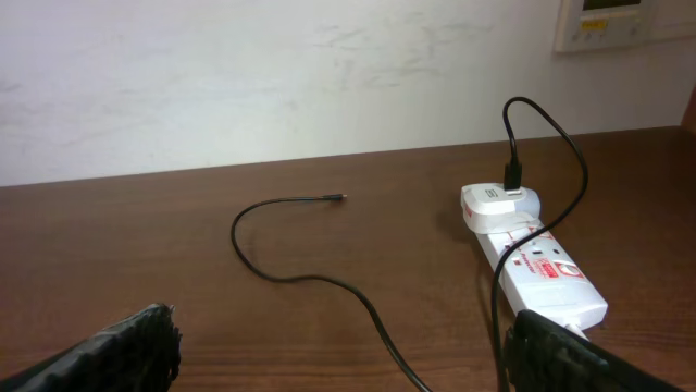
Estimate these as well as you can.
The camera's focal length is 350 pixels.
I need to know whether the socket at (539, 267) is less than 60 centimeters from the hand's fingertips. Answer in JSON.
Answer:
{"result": true}
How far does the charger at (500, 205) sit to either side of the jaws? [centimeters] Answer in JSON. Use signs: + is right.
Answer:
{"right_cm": 15.0}
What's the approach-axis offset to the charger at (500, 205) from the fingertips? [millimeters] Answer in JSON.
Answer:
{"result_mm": 238}
